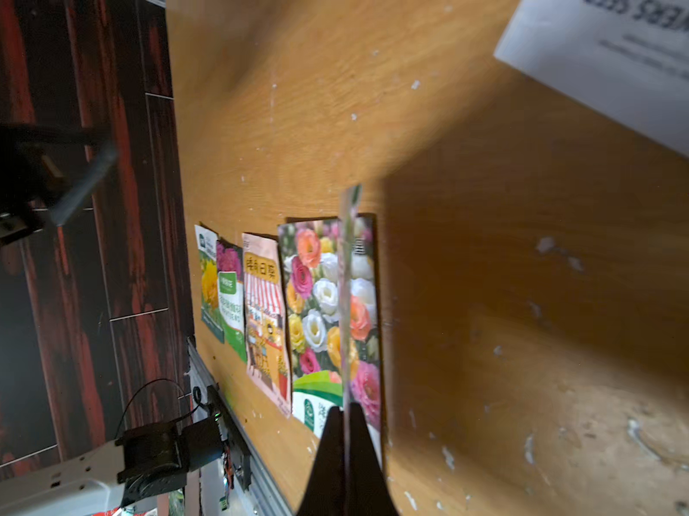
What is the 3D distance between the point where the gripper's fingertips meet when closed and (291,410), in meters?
0.225

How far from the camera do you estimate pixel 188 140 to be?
51.0 centimetres

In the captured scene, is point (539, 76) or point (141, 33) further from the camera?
point (141, 33)

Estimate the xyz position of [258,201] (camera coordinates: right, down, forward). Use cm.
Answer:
(-9.3, -5.7, 30.7)

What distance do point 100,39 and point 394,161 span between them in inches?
28.64

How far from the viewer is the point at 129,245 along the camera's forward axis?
0.629 meters

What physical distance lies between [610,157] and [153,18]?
0.831 metres

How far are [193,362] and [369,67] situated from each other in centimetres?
74.8

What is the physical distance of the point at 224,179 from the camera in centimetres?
38.3

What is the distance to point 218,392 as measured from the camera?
1.757ft

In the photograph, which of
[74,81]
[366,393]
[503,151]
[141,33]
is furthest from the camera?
[141,33]

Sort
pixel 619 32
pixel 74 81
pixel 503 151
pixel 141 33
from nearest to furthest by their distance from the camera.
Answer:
pixel 619 32
pixel 503 151
pixel 74 81
pixel 141 33

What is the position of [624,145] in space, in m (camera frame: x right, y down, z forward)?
(0.086, -0.032, 0.091)

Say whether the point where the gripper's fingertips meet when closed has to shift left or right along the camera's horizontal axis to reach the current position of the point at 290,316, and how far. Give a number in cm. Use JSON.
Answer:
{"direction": "left", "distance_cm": 4.8}

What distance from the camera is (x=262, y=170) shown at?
28.9 centimetres

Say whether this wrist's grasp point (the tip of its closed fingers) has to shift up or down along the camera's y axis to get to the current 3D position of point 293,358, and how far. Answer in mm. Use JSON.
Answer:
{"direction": "down", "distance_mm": 40}

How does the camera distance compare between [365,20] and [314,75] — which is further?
[314,75]

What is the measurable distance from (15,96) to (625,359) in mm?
828

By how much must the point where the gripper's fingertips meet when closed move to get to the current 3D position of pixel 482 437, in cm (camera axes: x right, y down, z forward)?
(6.6, 2.7, 4.1)

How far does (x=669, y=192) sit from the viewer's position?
3.35 inches

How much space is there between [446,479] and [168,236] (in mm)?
721

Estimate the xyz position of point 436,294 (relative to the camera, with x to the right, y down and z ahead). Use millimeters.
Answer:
(46, 17, 147)

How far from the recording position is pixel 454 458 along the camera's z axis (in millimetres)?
149

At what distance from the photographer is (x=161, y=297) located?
683 mm

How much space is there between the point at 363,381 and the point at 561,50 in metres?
0.183

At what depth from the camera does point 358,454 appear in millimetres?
72

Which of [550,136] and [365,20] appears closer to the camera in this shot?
[550,136]
